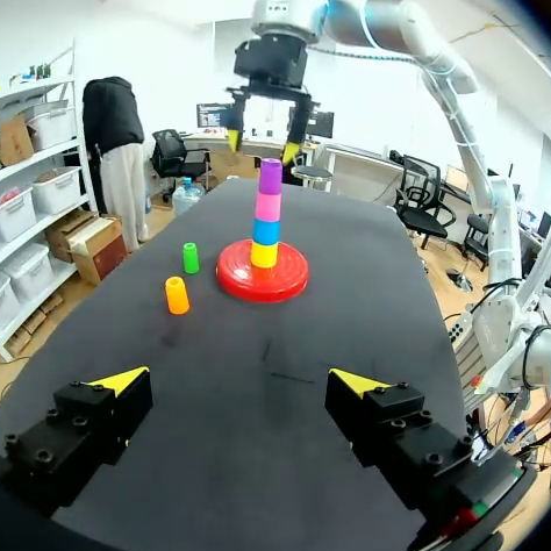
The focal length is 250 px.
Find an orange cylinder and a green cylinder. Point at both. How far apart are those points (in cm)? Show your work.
Orange cylinder: pixel (177, 295), depth ≈ 36.0 cm
Green cylinder: pixel (190, 249), depth ≈ 44.3 cm
Offset across the image ≈ 8.2 cm
Depth offset = 44.3 - 36.0 = 8.3 cm
Distance = sqrt(offset across the image^2 + depth offset^2) = sqrt(8.2^2 + 8.3^2) = 11.7 cm
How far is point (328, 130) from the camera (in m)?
1.960
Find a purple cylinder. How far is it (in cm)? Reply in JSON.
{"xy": [270, 183], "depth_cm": 32.2}
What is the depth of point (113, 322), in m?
0.356
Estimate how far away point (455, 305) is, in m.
1.503
